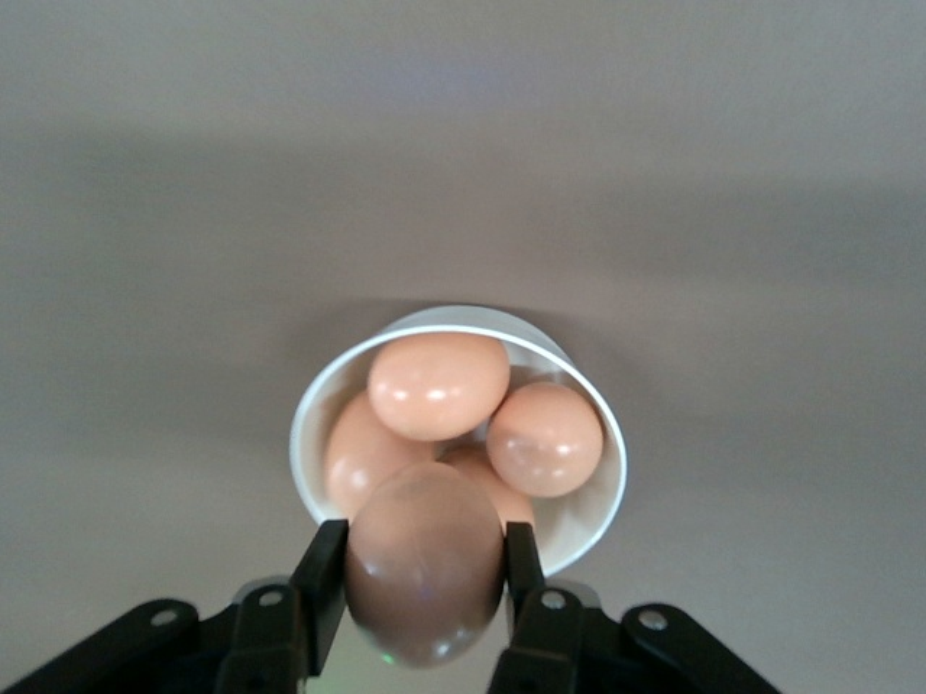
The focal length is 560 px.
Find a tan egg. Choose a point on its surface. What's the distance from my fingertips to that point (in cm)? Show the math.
Where the fingertips would meet: pixel (429, 553), depth ≈ 16.4 cm
Tan egg: pixel (426, 571), depth ≈ 12.5 cm
Ahead = object depth - fingertip depth = 12.5 - 16.4 = -3.9 cm
Right of the fingertips ≈ 0.2 cm
Down from the fingertips ≈ -1.0 cm
Total distance = sqrt(ahead^2 + right^2 + down^2) = sqrt((-3.9)^2 + 0.2^2 + (-1.0)^2) = 4.0 cm
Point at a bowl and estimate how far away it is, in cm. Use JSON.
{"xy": [605, 422], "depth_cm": 21.8}
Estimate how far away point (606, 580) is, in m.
0.288
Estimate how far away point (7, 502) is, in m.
0.298
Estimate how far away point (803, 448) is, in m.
0.242
